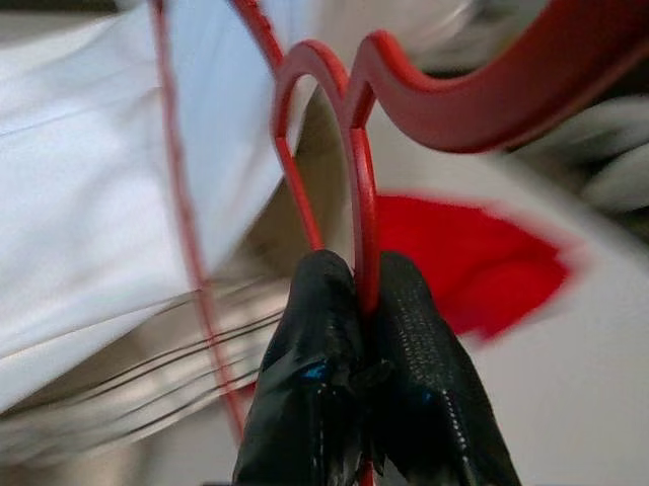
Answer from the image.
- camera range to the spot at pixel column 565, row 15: 50 millimeters
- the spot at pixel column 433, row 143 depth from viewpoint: 63 millimeters
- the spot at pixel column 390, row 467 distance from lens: 63 millimeters
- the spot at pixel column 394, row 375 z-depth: 61 millimeters
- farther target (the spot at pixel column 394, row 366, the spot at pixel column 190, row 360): the spot at pixel column 190, row 360
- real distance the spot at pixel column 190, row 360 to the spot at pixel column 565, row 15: 221 millimeters
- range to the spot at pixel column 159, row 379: 215 millimeters
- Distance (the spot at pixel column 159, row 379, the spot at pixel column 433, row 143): 203 millimeters
